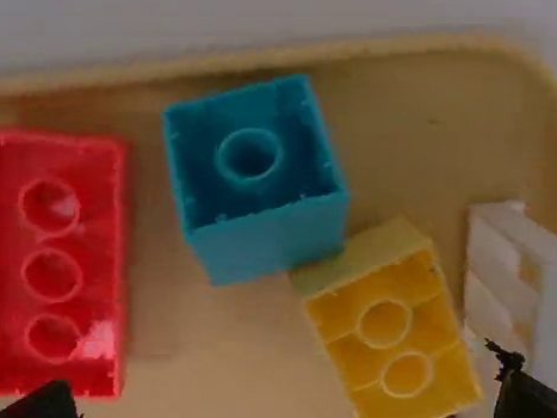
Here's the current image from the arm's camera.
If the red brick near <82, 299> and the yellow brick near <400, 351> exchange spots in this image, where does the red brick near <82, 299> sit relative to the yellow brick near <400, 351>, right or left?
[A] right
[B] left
A
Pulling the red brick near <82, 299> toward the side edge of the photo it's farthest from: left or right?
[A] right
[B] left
A
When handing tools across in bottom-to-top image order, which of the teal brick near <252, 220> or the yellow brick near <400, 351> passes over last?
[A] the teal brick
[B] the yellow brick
A
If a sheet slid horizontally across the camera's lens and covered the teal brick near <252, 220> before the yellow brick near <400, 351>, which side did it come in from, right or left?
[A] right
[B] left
B
